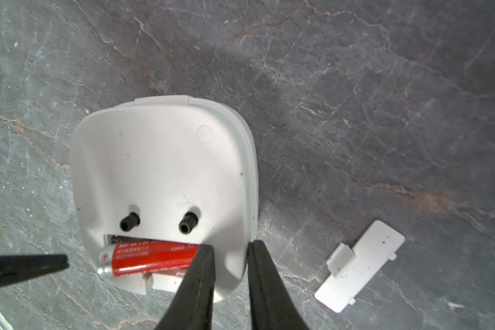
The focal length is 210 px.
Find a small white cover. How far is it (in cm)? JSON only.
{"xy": [362, 264], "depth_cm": 11.9}
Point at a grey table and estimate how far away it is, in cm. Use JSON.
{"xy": [359, 88], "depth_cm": 10.7}
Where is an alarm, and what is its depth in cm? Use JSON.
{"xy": [159, 167], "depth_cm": 9.4}
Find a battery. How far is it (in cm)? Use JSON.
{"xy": [149, 256], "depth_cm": 9.5}
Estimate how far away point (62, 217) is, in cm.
16.6
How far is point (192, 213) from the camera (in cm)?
9.3
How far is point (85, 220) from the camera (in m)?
0.106
